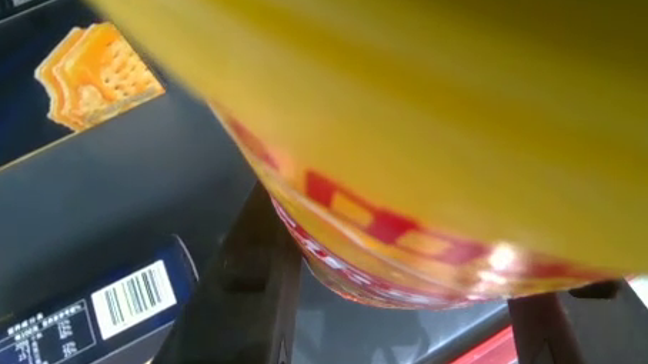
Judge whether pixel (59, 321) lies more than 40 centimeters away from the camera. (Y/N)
N
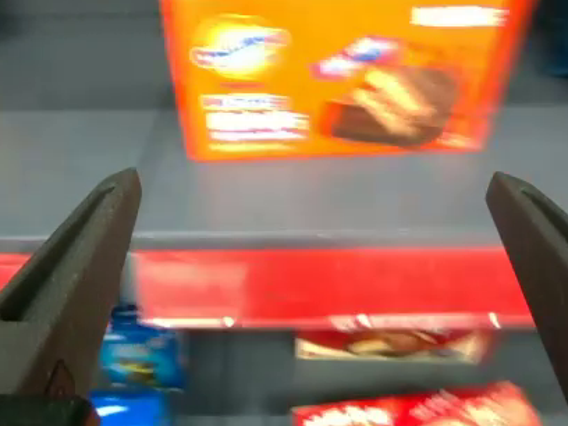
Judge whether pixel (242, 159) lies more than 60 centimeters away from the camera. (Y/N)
N
